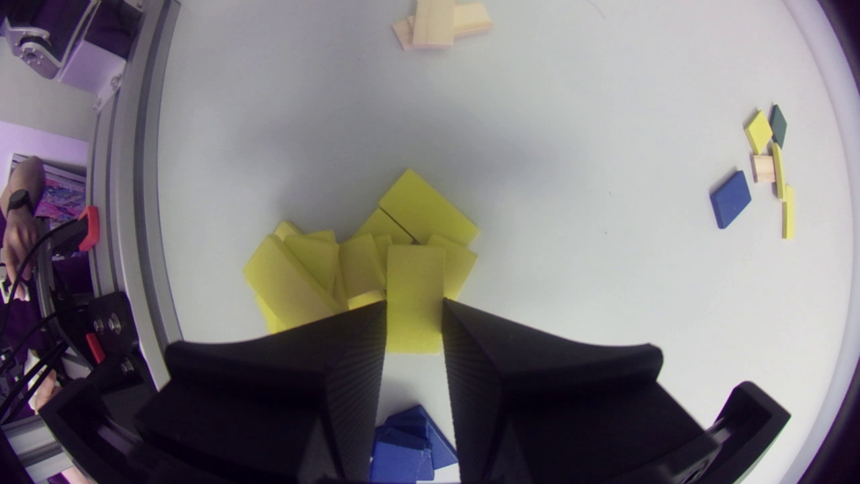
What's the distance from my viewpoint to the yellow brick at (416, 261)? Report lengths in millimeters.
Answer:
About 126 mm
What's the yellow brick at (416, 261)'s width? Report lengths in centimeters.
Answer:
About 2.3 cm
